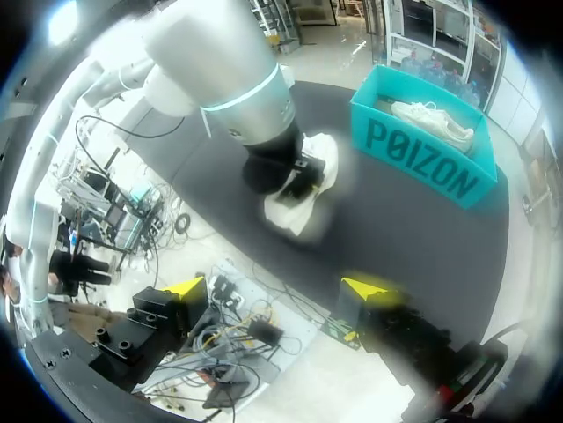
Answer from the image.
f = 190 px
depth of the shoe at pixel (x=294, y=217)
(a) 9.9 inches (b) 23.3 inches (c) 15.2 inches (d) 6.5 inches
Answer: (c) 15.2 inches
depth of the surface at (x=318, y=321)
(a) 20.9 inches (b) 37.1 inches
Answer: (b) 37.1 inches
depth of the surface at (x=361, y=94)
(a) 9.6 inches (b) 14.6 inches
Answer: (b) 14.6 inches
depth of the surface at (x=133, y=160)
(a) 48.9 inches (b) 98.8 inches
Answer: (b) 98.8 inches
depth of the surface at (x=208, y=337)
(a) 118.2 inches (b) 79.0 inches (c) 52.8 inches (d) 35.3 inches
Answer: (d) 35.3 inches
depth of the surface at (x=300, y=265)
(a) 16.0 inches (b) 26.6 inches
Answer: (a) 16.0 inches
